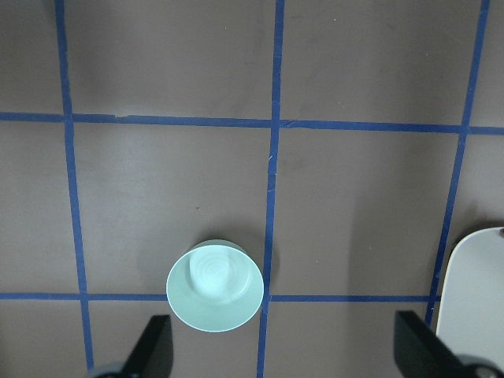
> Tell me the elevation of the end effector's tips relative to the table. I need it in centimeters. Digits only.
30.8
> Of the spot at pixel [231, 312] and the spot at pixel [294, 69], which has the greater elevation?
spot at pixel [231, 312]
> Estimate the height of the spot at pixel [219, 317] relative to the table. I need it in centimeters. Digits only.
2.6
